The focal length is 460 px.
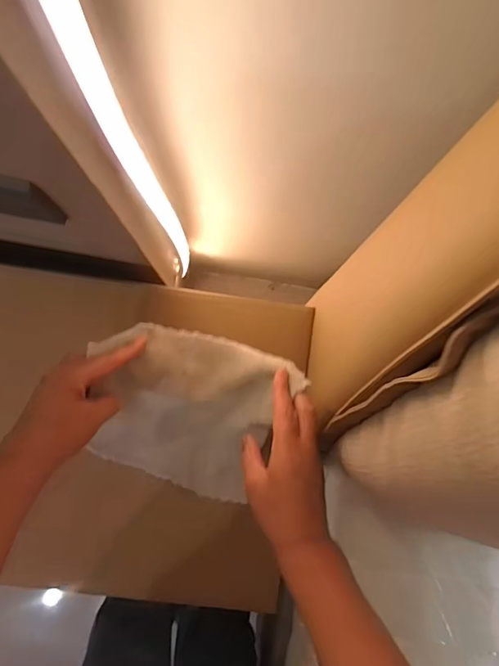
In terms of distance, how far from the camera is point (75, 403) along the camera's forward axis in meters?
0.38

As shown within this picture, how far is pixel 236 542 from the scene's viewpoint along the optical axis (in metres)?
0.60

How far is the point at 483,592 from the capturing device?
49.3 centimetres

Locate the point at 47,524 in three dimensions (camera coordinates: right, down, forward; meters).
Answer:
(-0.232, 0.220, 0.526)

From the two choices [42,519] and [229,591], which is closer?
[42,519]

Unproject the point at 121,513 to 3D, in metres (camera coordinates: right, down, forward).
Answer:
(-0.160, 0.226, 0.571)

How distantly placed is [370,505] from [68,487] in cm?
35.0

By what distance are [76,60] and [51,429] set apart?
257 millimetres

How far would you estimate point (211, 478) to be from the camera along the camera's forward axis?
0.55 meters

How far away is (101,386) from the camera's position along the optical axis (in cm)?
43.0

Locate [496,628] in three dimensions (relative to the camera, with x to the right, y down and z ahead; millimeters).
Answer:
(265, 317, 489)

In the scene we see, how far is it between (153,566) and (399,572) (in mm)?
300

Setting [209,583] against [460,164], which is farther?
[209,583]

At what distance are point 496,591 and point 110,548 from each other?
0.45 meters

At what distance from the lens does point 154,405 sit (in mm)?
534

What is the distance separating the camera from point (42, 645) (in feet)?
2.36

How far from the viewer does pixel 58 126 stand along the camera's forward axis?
0.26m

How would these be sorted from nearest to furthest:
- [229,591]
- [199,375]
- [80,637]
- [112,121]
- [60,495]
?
[112,121]
[199,375]
[60,495]
[229,591]
[80,637]

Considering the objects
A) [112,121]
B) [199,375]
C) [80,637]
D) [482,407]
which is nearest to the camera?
[482,407]

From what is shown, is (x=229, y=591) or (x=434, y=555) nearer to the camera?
(x=434, y=555)

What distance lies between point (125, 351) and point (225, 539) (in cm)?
31.9

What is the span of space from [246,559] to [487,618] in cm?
28.1

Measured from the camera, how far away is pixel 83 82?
241 mm
